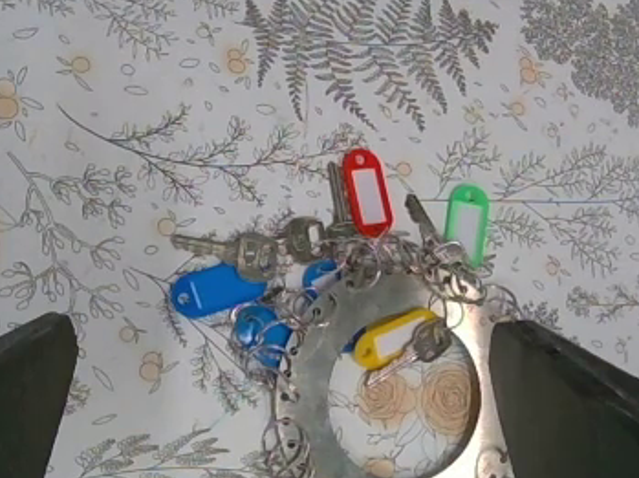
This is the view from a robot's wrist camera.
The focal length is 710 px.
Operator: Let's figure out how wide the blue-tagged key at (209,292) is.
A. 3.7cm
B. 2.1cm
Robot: B
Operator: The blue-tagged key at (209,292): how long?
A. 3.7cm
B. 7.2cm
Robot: A
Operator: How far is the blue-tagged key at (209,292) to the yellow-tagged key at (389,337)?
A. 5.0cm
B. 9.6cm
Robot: B
